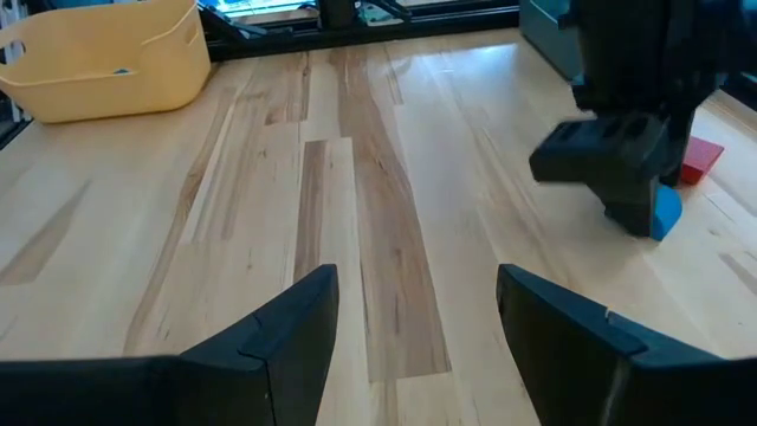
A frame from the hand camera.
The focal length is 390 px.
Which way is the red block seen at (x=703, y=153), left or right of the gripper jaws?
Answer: Right
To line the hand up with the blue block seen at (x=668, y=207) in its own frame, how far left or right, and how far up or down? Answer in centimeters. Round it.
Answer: 17cm right, then 3cm down
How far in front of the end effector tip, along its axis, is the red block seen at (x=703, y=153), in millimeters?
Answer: ~178mm
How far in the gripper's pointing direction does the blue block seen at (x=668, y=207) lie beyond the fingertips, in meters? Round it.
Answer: ~0.14m
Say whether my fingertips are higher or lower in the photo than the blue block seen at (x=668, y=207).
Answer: Lower
